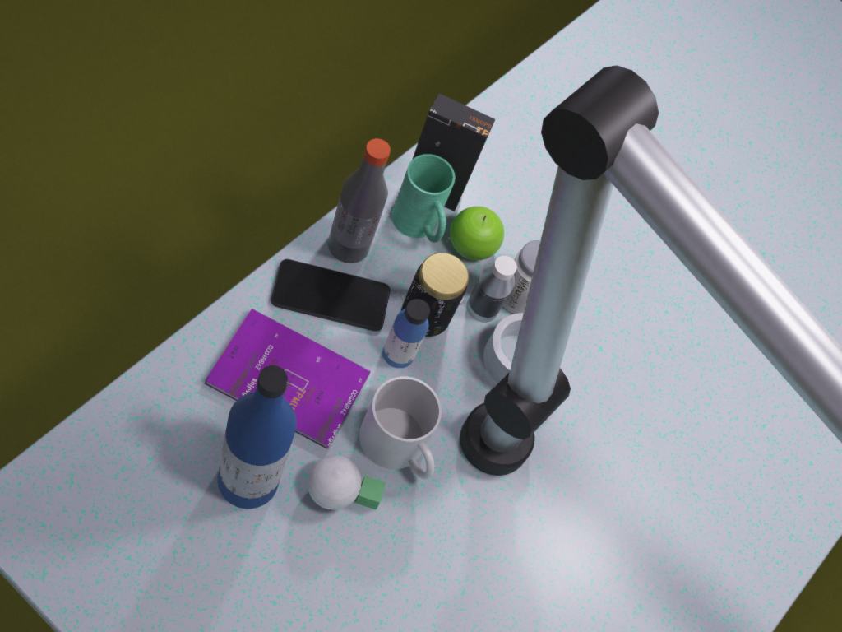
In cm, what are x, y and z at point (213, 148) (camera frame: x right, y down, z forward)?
(-49.4, -39.8, 275.2)

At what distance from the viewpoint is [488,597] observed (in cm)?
143.7

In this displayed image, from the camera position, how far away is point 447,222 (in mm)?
1689

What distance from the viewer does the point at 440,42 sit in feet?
10.050

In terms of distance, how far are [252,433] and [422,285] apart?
1.161 feet

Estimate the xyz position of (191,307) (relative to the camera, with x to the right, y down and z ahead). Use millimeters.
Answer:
(-504, -19, 2545)

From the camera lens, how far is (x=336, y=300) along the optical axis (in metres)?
1.579

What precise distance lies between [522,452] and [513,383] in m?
0.175

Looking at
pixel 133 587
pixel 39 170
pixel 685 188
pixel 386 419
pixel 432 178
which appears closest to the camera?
pixel 685 188

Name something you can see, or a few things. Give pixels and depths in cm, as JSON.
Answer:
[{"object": "ball", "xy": [334, 482], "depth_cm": 139.6}, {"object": "mug", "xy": [419, 204], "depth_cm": 159.1}]

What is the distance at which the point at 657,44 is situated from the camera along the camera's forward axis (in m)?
1.952

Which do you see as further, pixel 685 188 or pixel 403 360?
pixel 403 360

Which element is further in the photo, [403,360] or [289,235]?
[289,235]

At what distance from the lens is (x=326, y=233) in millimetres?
1636

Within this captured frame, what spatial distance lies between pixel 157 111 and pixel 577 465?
1.632m

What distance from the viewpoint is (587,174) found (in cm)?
102.8

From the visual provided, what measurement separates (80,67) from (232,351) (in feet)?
5.044

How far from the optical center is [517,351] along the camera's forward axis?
4.321 feet
